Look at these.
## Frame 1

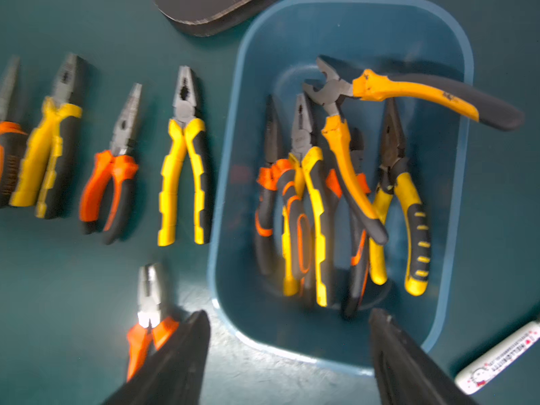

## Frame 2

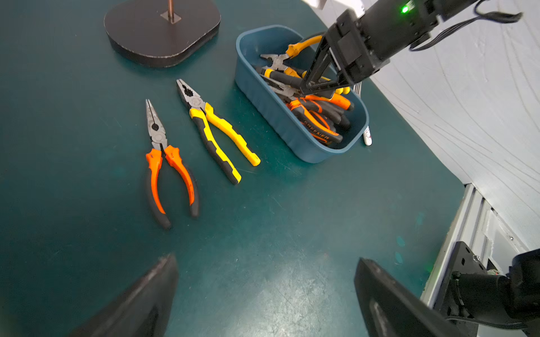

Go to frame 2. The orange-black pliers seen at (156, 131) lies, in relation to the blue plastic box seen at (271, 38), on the left side of it in the image.
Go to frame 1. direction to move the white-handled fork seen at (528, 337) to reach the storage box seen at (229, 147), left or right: left
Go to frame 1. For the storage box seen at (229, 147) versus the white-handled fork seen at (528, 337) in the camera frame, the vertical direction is up.
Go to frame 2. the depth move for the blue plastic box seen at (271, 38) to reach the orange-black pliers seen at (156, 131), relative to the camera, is closer
